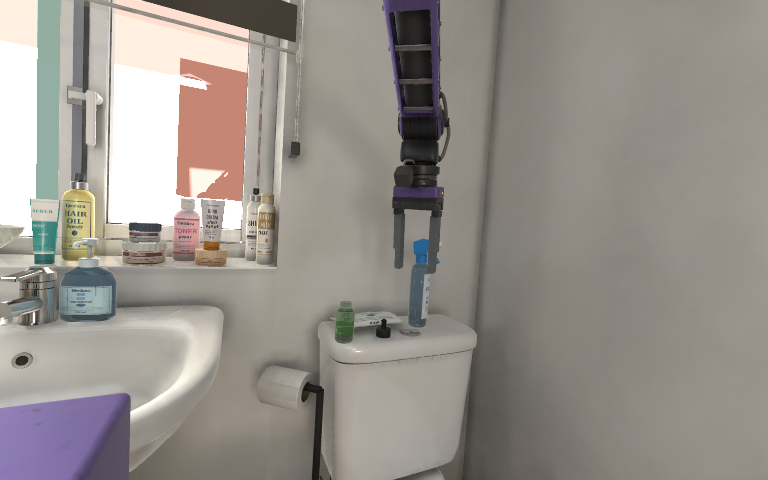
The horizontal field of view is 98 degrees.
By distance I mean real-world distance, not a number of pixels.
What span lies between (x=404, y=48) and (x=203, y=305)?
66.1 cm

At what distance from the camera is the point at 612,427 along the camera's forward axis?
2.196ft

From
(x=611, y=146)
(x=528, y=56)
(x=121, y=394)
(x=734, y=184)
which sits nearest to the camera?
(x=121, y=394)

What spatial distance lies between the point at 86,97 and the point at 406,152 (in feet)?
2.431

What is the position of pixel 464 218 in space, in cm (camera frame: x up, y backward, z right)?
(6.5, -101.3, 24.4)

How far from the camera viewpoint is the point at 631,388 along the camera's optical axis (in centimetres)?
64.0

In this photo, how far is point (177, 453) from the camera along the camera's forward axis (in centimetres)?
74.4

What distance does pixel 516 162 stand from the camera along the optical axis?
0.926 m

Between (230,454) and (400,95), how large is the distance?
34.24 inches

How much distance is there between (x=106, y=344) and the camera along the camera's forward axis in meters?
0.565

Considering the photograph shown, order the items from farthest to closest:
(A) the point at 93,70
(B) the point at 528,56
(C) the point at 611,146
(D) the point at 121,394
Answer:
(B) the point at 528,56 → (A) the point at 93,70 → (C) the point at 611,146 → (D) the point at 121,394

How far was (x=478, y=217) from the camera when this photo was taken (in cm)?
103.4

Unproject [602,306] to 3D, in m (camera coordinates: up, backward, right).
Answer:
(-0.139, -0.696, 0.456)

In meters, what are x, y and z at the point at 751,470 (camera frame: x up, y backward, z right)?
(-0.339, -0.490, 0.540)

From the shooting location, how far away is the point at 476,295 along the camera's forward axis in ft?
3.458

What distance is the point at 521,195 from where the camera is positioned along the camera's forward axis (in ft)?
2.969

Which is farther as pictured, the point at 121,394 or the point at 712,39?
the point at 712,39

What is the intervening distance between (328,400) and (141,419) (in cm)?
44.6

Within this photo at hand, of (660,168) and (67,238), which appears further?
(67,238)

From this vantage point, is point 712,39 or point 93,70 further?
point 93,70

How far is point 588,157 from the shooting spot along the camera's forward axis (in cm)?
73.6

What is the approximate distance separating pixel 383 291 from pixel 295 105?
522 millimetres

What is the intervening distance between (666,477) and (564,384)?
21.7 cm
